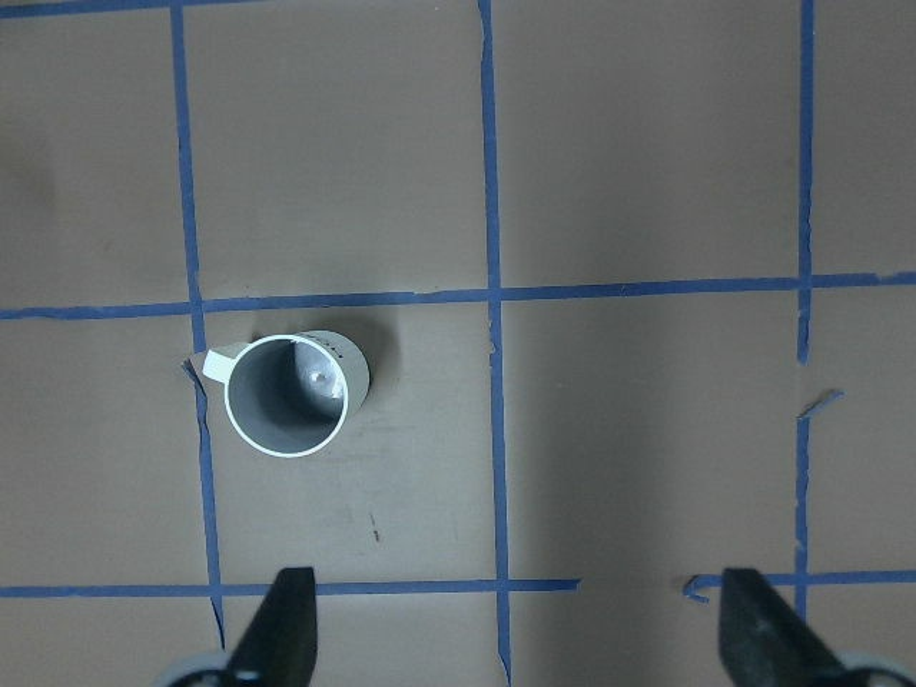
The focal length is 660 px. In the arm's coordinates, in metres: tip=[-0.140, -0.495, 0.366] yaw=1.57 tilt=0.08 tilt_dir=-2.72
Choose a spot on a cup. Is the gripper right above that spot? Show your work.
Cup: pixel (294, 387)
Going straight down, the gripper lands at: (497, 399)
Error right in the picture ≈ -0.164 m
Error up in the picture ≈ 0.013 m
Picture right, in the arm's axes = (cos(yaw), sin(yaw)) = (cos(1.57), sin(1.57)) = (0.001, 1.000)
Picture up, in the arm's axes = (-sin(yaw), cos(yaw)) = (-1.000, 0.001)
Move = error right × picture right + error up × picture up = -0.164 × (0.001, 1.000) + 0.013 × (-1.000, 0.001) = (-0.013, -0.164) m
Goal = tip + move = (-0.140, -0.495) + (-0.013, -0.164) = (-0.153, -0.659) m
Distance to move = √((-0.013)² + (-0.164)²) = 0.165 m
Lined up (within 0.02 m)? 0.165 ≥ 0.02, so no
